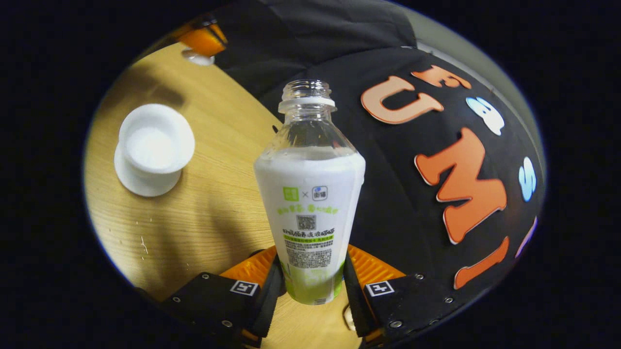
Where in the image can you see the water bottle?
(311, 204)

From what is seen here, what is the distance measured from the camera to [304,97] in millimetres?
75

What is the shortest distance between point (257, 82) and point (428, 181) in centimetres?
86.0

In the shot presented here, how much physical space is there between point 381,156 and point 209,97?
55.1 cm

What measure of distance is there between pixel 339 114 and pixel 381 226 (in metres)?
0.463

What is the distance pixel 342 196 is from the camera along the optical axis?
0.241 ft

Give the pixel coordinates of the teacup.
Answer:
[155, 140]

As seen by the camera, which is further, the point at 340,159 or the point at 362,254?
the point at 362,254

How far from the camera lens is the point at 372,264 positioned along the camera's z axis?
0.094m

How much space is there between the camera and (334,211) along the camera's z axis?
0.247 feet

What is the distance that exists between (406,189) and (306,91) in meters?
0.405

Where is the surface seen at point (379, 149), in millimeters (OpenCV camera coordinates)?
(207, -103, 435)

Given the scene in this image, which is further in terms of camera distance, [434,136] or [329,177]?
[434,136]

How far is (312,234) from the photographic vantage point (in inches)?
3.04

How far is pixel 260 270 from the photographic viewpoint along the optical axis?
90 millimetres

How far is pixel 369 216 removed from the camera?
0.407m

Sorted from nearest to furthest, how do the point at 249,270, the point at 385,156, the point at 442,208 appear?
the point at 249,270
the point at 442,208
the point at 385,156

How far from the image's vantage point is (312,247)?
80mm

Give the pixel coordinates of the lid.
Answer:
(198,58)

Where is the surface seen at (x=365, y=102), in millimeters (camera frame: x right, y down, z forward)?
(202, -326, 494)
